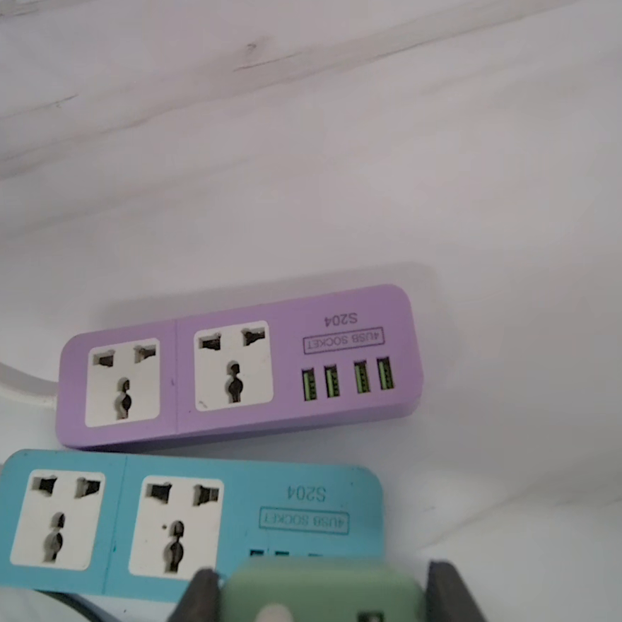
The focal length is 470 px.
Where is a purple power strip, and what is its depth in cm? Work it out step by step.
Location: (302, 362)
Opposite edges: (57, 400), (417, 346)
Apparent size = sqrt((417 - 57)^2 + (400 - 346)^2) = 364 px
Actual size: about 15.7 cm
Depth = focal length * actual size / apparent size = 470 * 15.7 / 364 = 20.3 cm
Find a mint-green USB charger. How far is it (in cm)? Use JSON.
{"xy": [358, 606], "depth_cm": 8.6}
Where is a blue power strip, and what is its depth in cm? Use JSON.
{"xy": [104, 524], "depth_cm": 18.6}
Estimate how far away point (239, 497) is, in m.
0.181
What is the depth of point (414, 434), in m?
0.211
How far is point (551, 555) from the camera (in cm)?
19.0
